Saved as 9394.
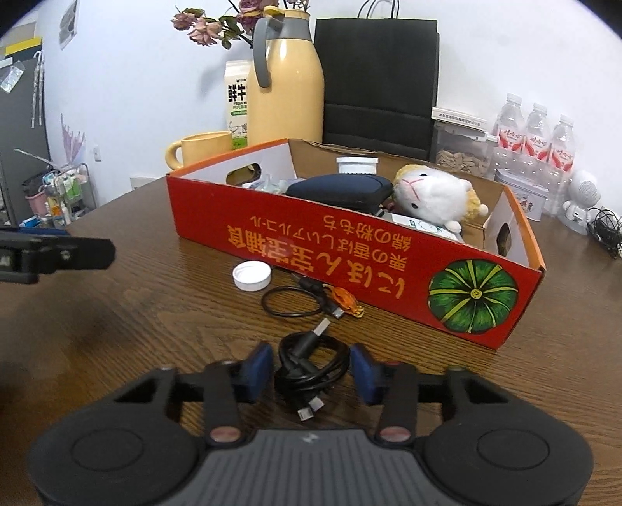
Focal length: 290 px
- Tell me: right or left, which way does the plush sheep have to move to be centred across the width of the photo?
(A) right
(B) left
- B
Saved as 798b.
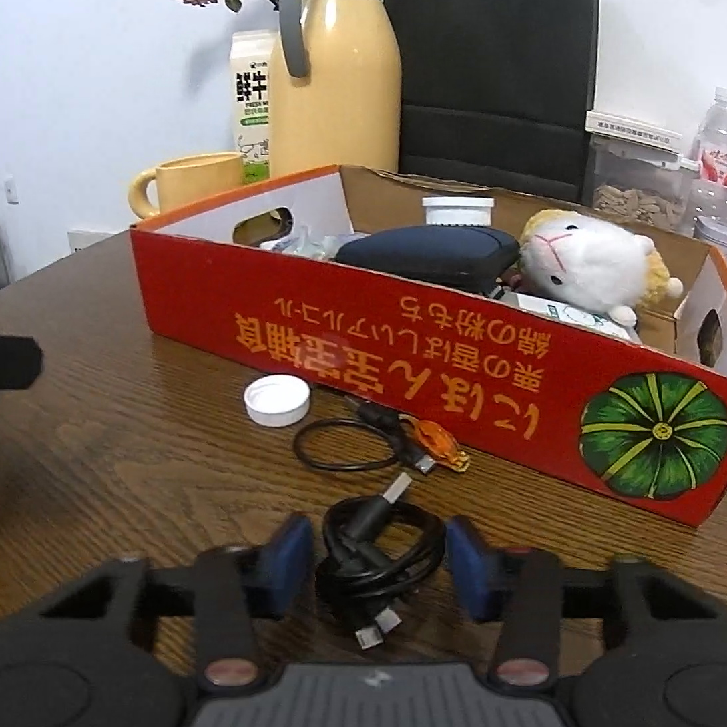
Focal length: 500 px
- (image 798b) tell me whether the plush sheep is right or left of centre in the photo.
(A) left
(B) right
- B
